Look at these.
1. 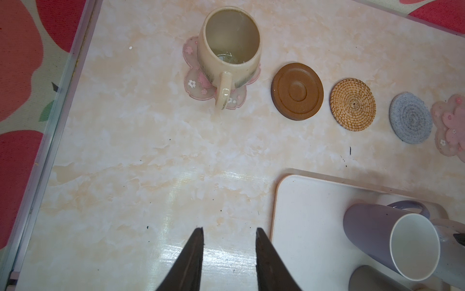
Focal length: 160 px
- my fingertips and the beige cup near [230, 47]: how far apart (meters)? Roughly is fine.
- approx. 0.29m
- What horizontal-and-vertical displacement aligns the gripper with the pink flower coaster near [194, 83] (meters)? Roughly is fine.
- left 0.06m and up 0.04m
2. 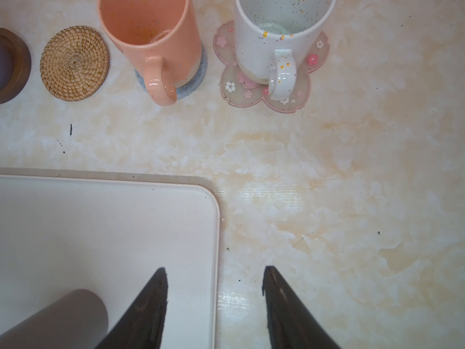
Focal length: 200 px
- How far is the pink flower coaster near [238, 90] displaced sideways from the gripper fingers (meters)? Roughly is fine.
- right 0.03m
